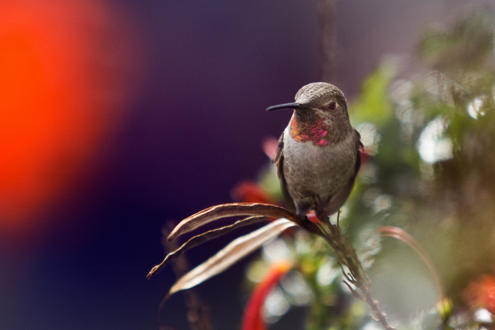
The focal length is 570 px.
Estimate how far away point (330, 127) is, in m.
0.240
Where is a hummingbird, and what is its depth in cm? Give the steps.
Location: (317, 152)
Endpoints: (315, 213), (320, 82)
Apparent size = √((320 − 315)² + (213 − 82)²) = 131 px
True size ≈ 5.6 cm
Depth = focal length × true size / apparent size = 570 × 5.6 / 131 = 24.4 cm
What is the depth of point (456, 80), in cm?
32.1
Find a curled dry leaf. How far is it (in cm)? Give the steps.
Location: (234, 212)
Endpoints: (171, 231), (315, 224)
Apparent size = √((315 − 171)² + (231 − 224)²) = 144 px
True size ≈ 5.4 cm
Depth = focal length × true size / apparent size = 570 × 5.4 / 144 = 21.4 cm
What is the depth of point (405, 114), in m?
0.368
